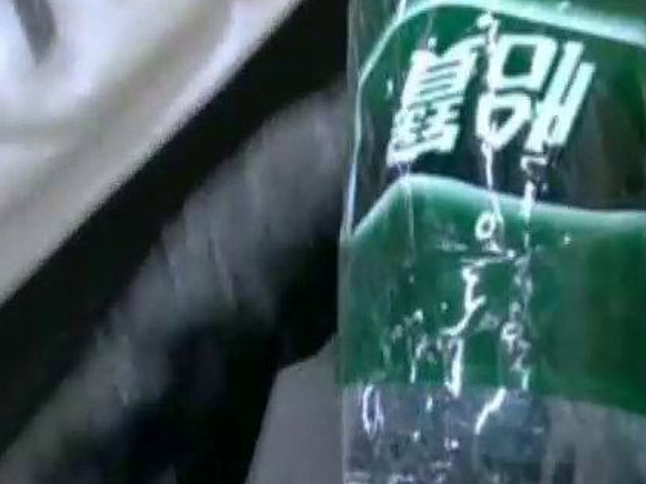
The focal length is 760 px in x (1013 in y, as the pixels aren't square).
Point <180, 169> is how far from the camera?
55.3 cm.
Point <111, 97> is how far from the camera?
47.4 cm.
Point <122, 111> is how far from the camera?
48.5 cm.
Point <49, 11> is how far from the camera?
44.6 cm.
